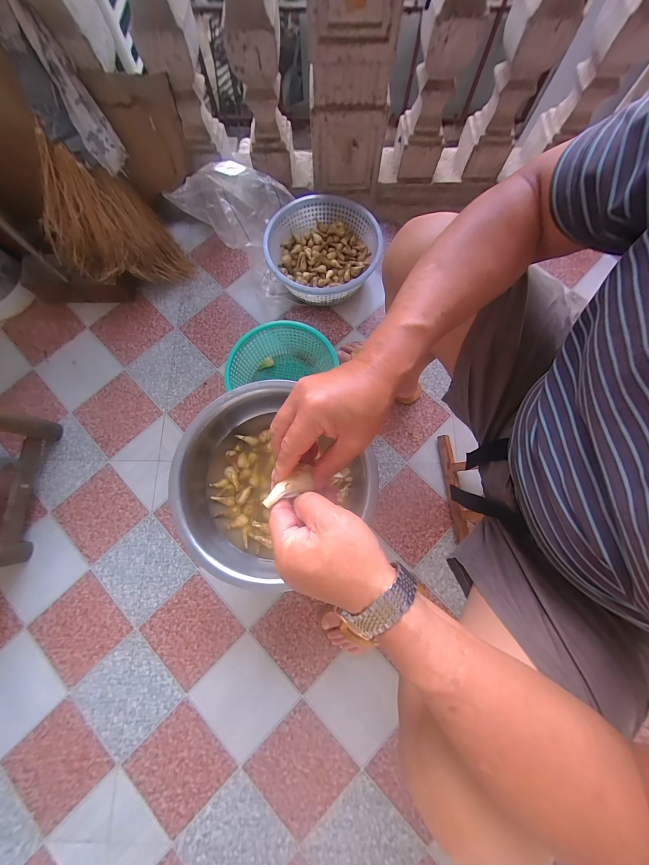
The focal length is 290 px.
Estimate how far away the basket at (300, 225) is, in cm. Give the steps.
Endpoints: (262, 248), (383, 248)
Physical span ≈ 35.0 cm
Apparent span = 383 - 262 = 121 px
Depth = focal length · physical span / apparent span = 290 · 35.0 / 121 = 83.9 cm
